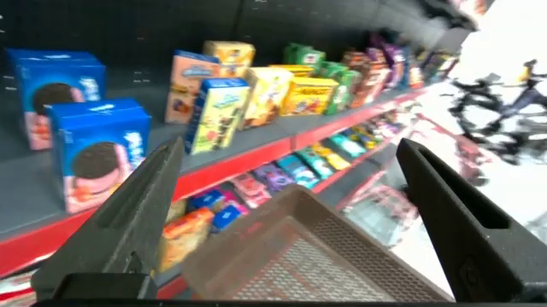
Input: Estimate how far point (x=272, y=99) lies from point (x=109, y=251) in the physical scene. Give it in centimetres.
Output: About 63.1 centimetres.
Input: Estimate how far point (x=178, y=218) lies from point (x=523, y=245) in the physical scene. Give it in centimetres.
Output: About 84.2 centimetres.
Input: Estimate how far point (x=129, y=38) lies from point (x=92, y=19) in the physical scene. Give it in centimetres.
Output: About 7.7 centimetres.
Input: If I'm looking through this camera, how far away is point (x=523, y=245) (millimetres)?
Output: About 72 millimetres.
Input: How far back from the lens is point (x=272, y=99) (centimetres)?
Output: About 67.8 centimetres.
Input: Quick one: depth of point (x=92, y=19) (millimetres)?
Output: About 533 millimetres.
